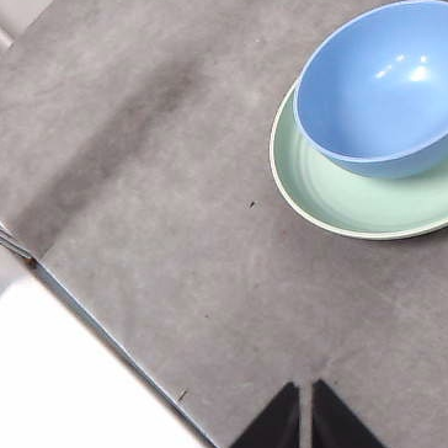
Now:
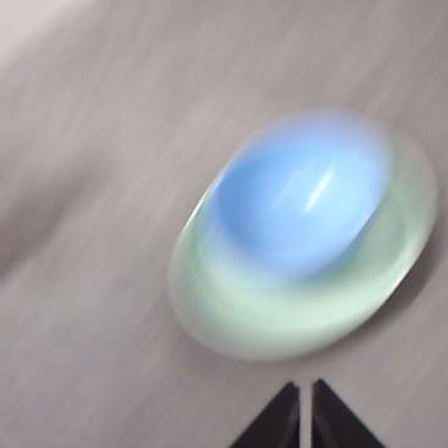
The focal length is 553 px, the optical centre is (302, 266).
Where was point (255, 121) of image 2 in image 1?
out of view
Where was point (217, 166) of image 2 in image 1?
[307, 47]
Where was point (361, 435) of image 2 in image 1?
on the gripper
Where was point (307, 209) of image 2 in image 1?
[410, 85]
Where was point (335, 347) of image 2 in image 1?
[443, 241]
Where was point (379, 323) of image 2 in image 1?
out of view
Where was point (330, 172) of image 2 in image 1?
[437, 41]
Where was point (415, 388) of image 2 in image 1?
out of view
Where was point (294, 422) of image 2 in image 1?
on the gripper
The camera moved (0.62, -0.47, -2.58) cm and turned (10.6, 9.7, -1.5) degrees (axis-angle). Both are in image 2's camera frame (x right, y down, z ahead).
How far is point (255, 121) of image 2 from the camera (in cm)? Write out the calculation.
In image 1: out of view, so can't triangulate
Depth ~ 57.6 cm
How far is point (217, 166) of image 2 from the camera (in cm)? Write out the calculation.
In image 1: (307, 47)
Lens distortion: small
Without the rotation = (307, 47) rotated by (-10.6, -9.7, 1.5) degrees = (219, 156)
Disparity in y = 156 - 166 = -10 px
Pixels from centre = 156 - 266 = -110 px
Depth = (focal length * move down - pixels from centre * move ahead) / disparity = (553 * (-0.47) - (-110) * (-2.58)) / (-10) = (-259.91 - 283.8) / (-10) = -543.71 / (-10) = 54.4 cm
